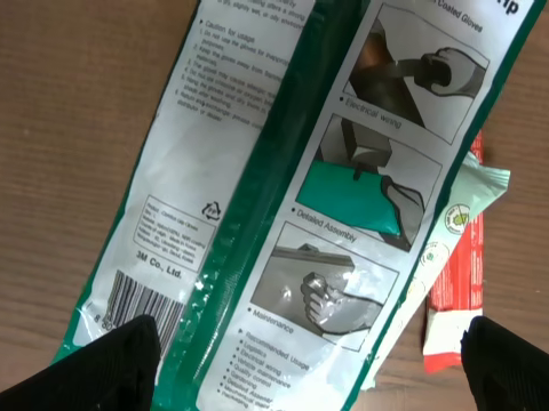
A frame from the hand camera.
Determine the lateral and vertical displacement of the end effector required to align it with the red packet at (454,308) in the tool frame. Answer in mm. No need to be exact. Right: 73 millimetres, down: 54 millimetres.
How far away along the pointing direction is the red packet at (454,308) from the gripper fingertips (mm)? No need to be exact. 72 millimetres.
